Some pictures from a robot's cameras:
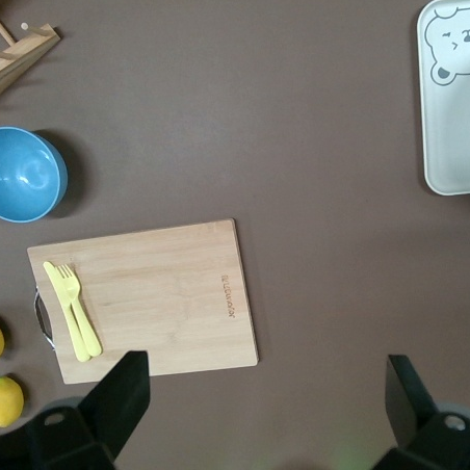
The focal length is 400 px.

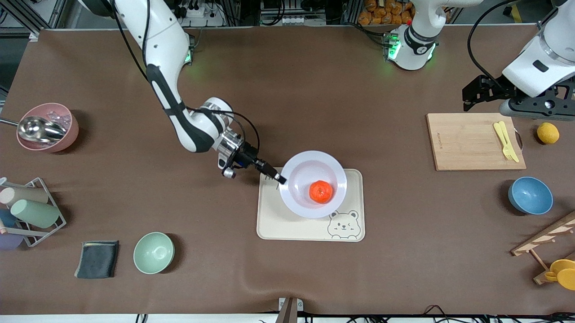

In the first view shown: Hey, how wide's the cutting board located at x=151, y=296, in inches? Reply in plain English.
Somewhere near 13.0in.
